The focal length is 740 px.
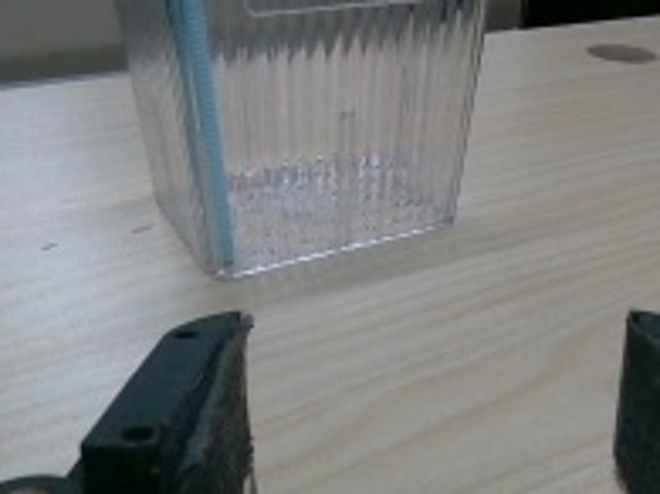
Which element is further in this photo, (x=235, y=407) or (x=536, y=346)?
(x=536, y=346)

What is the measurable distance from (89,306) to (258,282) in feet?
0.175

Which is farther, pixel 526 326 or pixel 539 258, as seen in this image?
pixel 539 258

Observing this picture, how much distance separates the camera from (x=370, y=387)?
197mm

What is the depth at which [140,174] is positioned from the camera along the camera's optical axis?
0.326 metres

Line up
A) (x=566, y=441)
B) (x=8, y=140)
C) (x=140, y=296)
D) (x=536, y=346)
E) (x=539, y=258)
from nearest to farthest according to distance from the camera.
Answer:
(x=566, y=441) → (x=536, y=346) → (x=140, y=296) → (x=539, y=258) → (x=8, y=140)

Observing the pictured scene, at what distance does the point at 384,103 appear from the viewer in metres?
0.242

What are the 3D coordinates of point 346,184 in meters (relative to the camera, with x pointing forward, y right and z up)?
(0.251, 0.006, 0.021)

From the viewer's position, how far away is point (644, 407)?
0.291 ft

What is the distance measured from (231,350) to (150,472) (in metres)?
0.026

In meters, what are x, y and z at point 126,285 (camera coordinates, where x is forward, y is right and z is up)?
(0.244, -0.066, -0.013)

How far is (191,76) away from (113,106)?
210 millimetres

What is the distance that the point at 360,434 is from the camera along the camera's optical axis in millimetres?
181

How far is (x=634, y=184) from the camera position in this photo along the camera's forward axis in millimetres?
317

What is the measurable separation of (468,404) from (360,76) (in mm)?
107

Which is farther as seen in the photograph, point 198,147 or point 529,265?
point 529,265

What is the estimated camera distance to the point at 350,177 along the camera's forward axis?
25.0cm

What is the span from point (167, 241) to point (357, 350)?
94mm

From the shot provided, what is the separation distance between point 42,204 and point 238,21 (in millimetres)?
132

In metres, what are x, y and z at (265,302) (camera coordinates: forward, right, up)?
(0.234, -0.020, -0.018)

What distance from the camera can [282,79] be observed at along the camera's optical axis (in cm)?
22.3

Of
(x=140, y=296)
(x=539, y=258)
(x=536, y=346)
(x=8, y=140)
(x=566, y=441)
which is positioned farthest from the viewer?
(x=8, y=140)

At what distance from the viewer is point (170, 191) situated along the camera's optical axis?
26.8 cm
